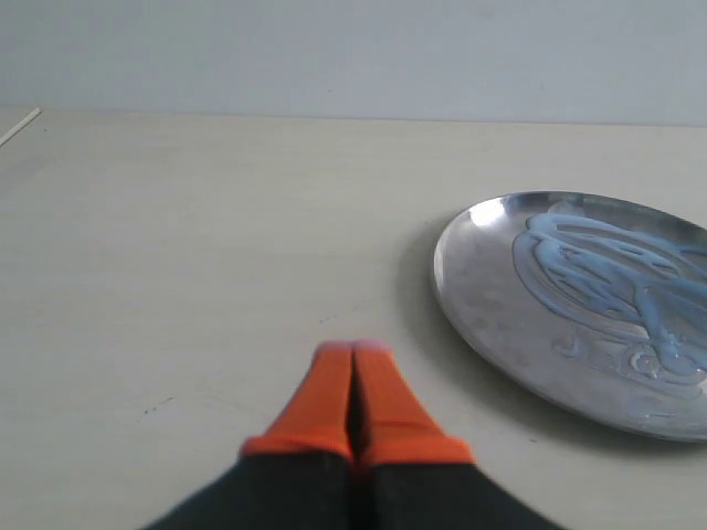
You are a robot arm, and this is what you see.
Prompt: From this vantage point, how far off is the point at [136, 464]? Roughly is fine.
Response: 28 cm

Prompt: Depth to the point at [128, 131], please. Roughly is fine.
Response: 60 cm

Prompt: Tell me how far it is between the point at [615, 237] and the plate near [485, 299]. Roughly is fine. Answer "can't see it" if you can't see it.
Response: 15 cm

